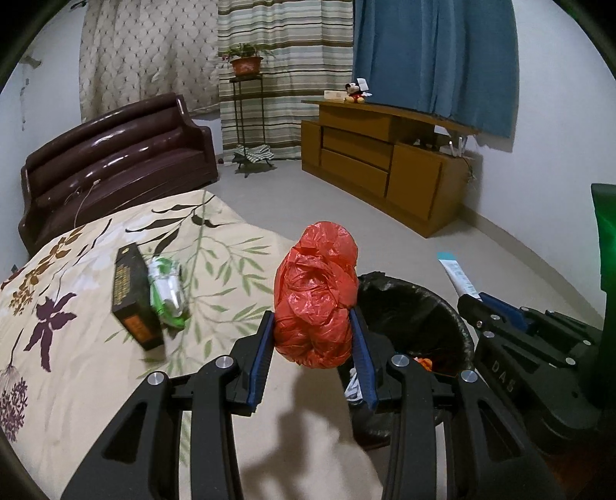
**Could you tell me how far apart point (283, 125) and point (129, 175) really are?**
The distance is about 1503 millimeters.

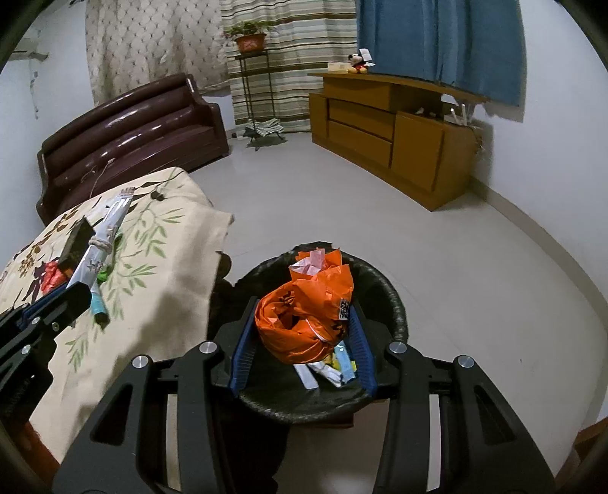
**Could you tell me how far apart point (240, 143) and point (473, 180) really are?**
The distance is about 2183 millimeters.

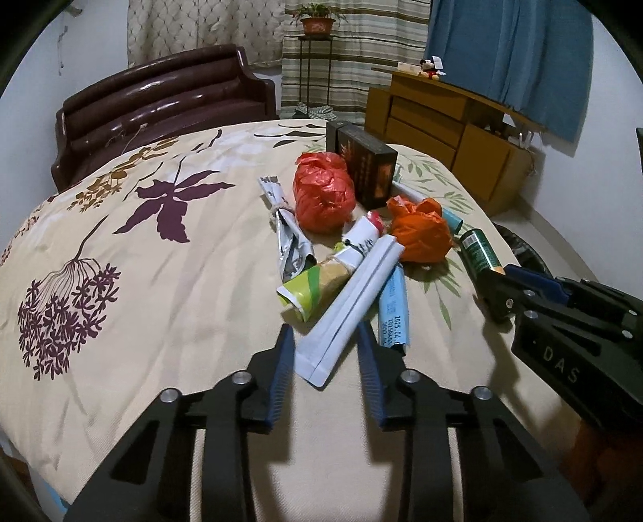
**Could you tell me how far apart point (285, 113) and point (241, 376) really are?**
The distance is about 2655 millimeters.

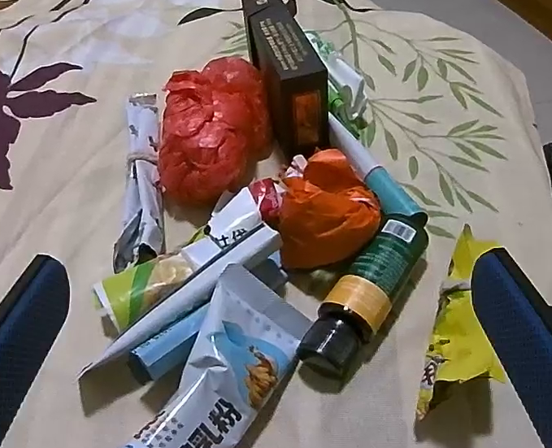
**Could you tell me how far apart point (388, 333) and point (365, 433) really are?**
The distance is about 42 millimeters.

